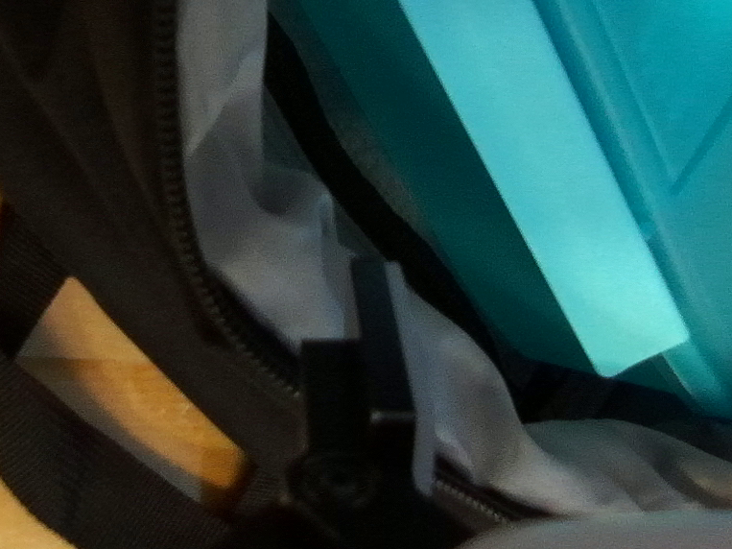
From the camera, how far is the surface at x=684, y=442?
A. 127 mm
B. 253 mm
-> B.
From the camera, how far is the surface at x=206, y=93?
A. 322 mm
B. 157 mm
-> B.
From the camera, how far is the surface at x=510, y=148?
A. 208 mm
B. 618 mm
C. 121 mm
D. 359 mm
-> A.
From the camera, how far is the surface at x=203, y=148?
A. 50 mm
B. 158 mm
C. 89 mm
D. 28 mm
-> B.
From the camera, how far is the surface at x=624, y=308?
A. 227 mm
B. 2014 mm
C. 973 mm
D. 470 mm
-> A.
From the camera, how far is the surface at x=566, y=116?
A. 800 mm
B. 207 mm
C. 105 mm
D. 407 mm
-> B.
